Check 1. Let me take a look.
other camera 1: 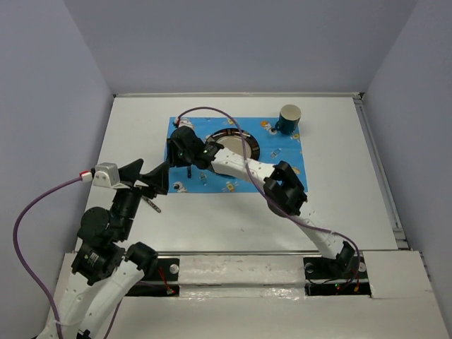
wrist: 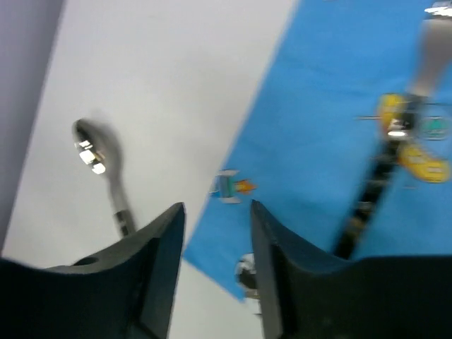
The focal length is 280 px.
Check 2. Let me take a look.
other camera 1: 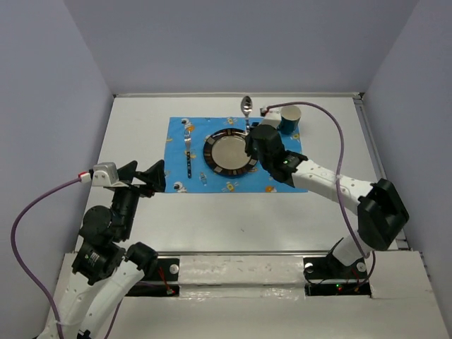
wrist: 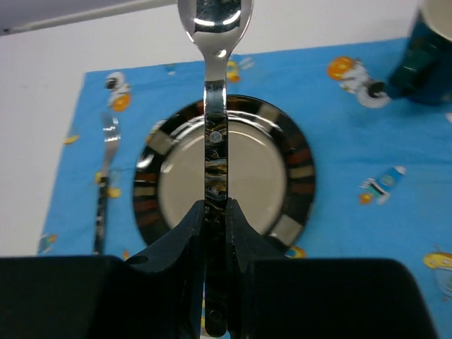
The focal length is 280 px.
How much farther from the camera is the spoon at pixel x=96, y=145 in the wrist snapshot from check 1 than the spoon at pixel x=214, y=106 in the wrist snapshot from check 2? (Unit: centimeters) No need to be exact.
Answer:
13
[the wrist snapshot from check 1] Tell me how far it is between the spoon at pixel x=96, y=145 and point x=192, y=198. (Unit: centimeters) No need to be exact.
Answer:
11
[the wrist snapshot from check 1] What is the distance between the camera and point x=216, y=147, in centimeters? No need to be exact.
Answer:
23
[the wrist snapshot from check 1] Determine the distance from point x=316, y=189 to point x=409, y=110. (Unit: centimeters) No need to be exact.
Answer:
7
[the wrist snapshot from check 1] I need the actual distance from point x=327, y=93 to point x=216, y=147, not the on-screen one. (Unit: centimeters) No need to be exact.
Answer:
9
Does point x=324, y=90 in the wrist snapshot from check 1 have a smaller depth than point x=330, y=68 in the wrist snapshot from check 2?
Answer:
yes
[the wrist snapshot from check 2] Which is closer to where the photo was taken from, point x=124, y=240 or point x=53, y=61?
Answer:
point x=124, y=240
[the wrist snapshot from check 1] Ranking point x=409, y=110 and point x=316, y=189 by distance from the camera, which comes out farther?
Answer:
point x=316, y=189
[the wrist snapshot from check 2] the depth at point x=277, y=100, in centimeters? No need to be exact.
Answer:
35
